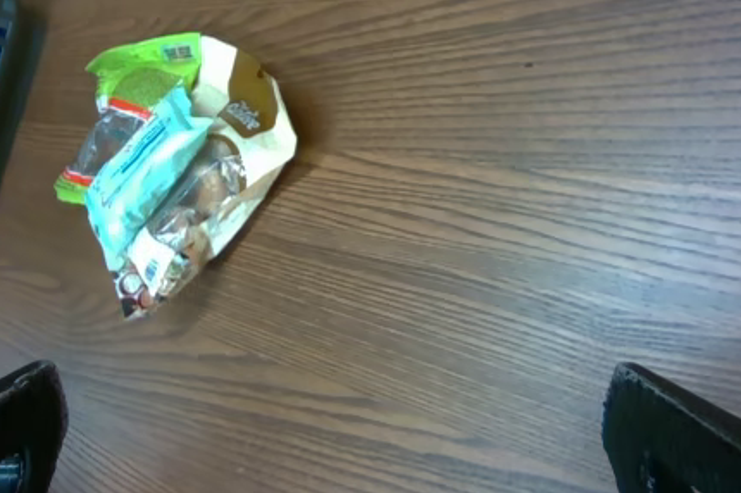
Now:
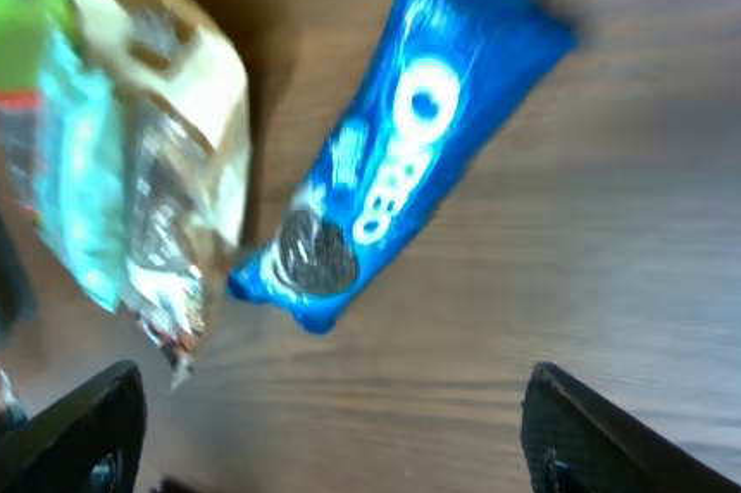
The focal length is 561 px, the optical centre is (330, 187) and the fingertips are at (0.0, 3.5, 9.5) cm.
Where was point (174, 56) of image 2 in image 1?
[253, 130]
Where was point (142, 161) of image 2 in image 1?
[194, 175]
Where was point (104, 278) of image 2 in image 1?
[122, 233]
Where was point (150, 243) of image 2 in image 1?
[167, 227]
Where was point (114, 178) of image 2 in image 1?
[173, 177]
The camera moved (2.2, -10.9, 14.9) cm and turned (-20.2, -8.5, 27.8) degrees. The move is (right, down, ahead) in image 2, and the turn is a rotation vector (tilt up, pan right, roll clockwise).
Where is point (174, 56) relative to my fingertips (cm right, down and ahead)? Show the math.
Same point in image 1: (253, 130)
Lens distortion: small
Without the rotation = (253, 130) rotated by (20.2, 8.5, -27.8) degrees = (262, -49)
Disparity in y = -49 - 56 = -105 px
Pixels from centre = -49 - 187 = -236 px
Depth = (focal length * move down - pixels from centre * move ahead) / disparity = (561 * (-10.9) - (-236) * 14.9) / (-105) = (-6114.9 - (-3516.4)) / (-105) = -2598.5 / (-105) = 24.7 cm
Right of the camera = (x - centre x) * depth / focal length = (174 - 330) * 24.7 / 561 = -6.9 cm
Down from the camera = (y - centre y) * depth / focal length = (56 - 187) * 24.7 / 561 = -5.8 cm
Offset = (right, down, depth) - fingertips = (-6.9, -5.8, 24.7) - (0.0, 3.5, 9.5) = (-6.9, -9.3, 15.2) cm
Between the fingers? no
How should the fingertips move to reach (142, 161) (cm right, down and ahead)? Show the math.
Same point in image 1: (194, 175)
Lens distortion: small
Without the rotation = (194, 175) rotated by (20.2, 8.5, -27.8) degrees = (235, 27)
Disparity in y = 27 - 161 = -134 px
Pixels from centre = 27 - 187 = -160 px
Depth = (focal length * move down - pixels from centre * move ahead) / disparity = (561 * (-10.9) - (-160) * 14.9) / (-134) = (-6114.9 - (-2384)) / (-134) = -3730.9 / (-134) = 27.8 cm
Right of the camera = (x - centre x) * depth / focal length = (142 - 330) * 27.8 / 561 = -9.3 cm
Down from the camera = (y - centre y) * depth / focal length = (161 - 187) * 27.8 / 561 = -1.3 cm
Offset = (right, down, depth) - fingertips = (-9.3, -1.3, 27.8) - (0.0, 3.5, 9.5) = (-9.3, -4.8, 18.3) cm
Between the fingers? no
